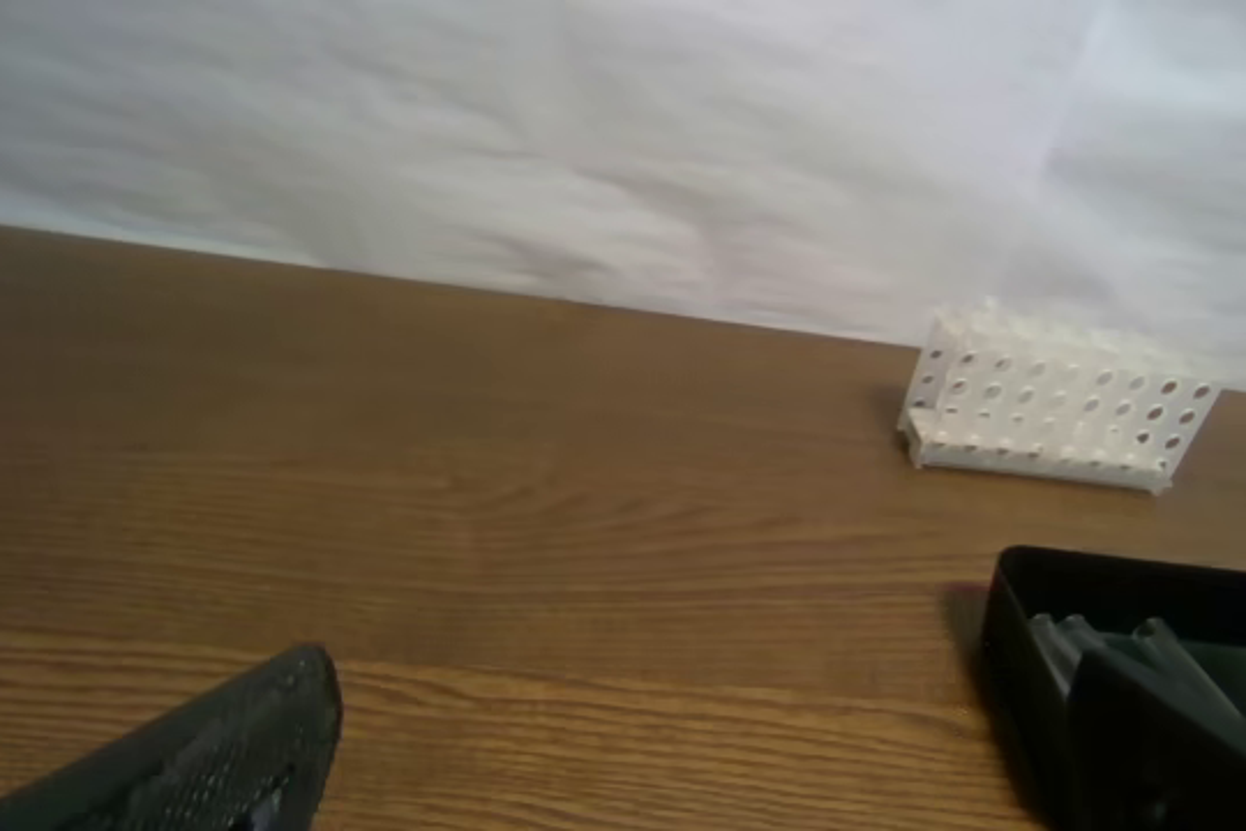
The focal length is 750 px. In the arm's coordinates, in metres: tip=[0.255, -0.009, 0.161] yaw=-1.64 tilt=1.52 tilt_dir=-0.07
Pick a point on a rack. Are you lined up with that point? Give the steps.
Rack: pixel (1055, 405)
Spot straight below the gripper: below the image
Error right in the image ≈ 0.234 m
Error up in the image ≈ 0.357 m
Image right, in the arm's axes = (cos(yaw), sin(yaw)) = (cos(-1.64), sin(-1.64)) = (-0.069, -0.998)
Image up, in the arm's axes = (-sin(yaw), cos(yaw)) = (0.998, -0.069)
Move = error right · image right + error up · image up = 0.234 · (-0.069, -0.998) + 0.357 · (0.998, -0.069) = (0.340, -0.258) m
New position = tip + move = (0.255, -0.009) + (0.340, -0.258) = (0.595, -0.267) m
Length of the move = √(0.340² + (-0.258)²) = 0.427 m
Lined up (within 0.02 m)? 0.427 ≥ 0.02, so no
